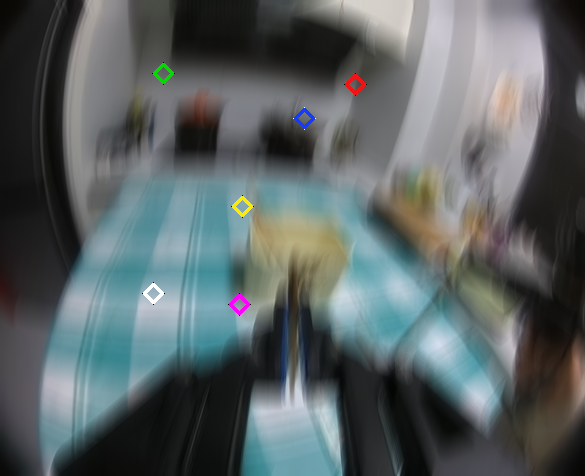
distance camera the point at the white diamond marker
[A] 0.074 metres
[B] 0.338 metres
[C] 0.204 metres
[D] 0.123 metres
B
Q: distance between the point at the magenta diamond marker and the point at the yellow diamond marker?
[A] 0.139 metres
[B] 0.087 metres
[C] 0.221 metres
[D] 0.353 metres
D
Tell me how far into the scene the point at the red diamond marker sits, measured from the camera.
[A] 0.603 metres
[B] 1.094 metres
B
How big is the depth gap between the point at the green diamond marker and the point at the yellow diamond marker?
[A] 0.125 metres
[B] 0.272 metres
A
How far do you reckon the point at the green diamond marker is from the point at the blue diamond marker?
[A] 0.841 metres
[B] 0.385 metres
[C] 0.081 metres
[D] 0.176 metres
A
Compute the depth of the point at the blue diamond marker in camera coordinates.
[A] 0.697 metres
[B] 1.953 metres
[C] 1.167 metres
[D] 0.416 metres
C
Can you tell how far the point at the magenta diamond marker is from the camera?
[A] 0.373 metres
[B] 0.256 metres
A
